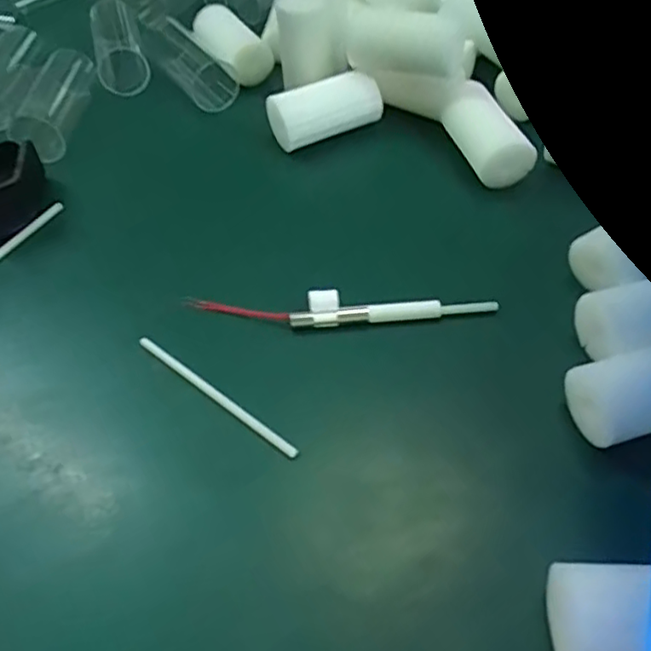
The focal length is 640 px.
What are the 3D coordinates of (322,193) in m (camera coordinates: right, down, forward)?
(-0.001, -0.056, 0.271)

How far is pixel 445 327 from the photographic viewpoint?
192mm

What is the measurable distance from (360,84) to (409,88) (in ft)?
0.060

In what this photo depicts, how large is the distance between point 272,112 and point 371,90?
1.52 inches

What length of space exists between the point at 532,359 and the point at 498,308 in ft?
0.064

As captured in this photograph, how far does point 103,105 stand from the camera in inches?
10.73

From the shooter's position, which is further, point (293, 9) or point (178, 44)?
point (178, 44)

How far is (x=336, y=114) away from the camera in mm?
242

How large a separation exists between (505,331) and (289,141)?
0.352ft

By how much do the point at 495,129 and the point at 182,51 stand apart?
0.158 m

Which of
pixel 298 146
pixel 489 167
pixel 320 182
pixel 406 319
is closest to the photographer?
pixel 406 319

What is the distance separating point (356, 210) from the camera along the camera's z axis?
0.276 meters

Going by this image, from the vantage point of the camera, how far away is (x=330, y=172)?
0.867 feet

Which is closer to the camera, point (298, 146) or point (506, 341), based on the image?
point (506, 341)

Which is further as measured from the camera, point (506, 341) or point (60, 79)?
point (60, 79)

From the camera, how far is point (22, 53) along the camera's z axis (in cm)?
28.4

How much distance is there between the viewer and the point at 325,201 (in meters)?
0.273

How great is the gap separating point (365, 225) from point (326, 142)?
0.043 m

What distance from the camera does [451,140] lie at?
0.237m

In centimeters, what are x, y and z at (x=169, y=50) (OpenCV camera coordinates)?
(-7.0, -12.4, 28.7)

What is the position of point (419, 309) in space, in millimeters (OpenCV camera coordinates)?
(28, -5, 189)

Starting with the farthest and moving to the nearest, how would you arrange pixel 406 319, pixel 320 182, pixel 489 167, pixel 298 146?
pixel 320 182
pixel 298 146
pixel 489 167
pixel 406 319

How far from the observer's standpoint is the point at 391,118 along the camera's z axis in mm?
251
